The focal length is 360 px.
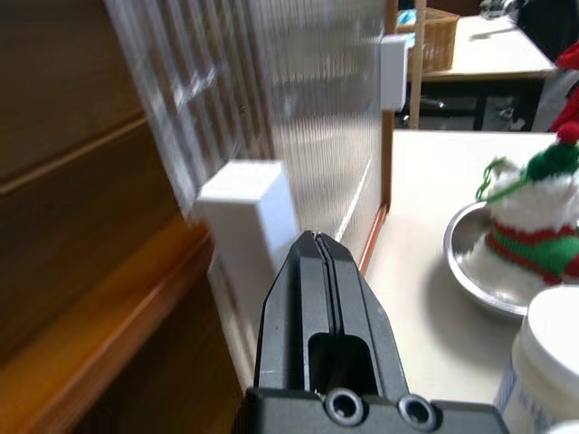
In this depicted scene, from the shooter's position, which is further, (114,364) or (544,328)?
(544,328)

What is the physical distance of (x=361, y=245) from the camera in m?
0.308

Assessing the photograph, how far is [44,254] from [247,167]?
7.3cm

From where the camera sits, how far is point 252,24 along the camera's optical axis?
11.0 cm

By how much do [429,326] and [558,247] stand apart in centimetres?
11.1

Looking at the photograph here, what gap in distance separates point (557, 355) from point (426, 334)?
5.15 inches

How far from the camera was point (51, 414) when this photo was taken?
10.1 centimetres

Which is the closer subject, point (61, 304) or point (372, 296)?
point (372, 296)

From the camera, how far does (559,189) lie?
9.54 inches

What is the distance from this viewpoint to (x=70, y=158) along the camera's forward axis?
4.66 inches

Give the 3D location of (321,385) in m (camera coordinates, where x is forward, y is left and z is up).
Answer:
(0.072, -0.007, -0.034)

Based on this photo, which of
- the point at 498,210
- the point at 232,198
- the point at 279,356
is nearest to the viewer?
the point at 279,356

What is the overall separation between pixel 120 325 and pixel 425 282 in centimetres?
26.0

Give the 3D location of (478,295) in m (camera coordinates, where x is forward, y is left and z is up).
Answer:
(0.261, -0.140, -0.056)

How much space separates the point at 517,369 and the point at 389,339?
0.132 meters

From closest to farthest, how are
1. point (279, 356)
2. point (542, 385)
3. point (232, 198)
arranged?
point (279, 356), point (232, 198), point (542, 385)

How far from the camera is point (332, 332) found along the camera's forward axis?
6.9 centimetres

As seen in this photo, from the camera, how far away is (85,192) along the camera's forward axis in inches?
4.90

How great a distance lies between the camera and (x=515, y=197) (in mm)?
265

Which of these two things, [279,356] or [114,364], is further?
[114,364]

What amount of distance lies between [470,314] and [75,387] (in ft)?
0.872

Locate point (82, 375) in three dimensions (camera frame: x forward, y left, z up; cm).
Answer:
(10.7, 6.3, -4.8)

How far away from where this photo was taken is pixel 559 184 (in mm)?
242
